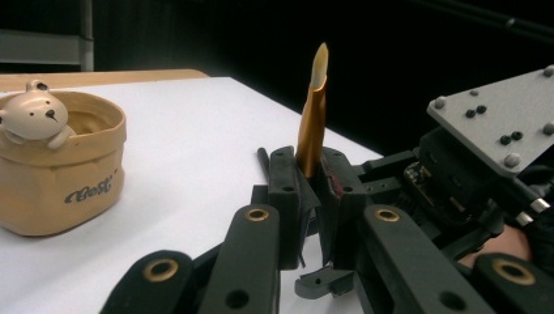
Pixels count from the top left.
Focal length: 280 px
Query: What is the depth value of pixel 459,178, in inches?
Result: 5.9 in
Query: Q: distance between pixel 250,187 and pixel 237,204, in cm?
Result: 3.5 cm
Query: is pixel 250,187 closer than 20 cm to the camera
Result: no
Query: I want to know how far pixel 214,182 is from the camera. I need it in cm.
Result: 30.7 cm
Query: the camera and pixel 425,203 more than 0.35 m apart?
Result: no
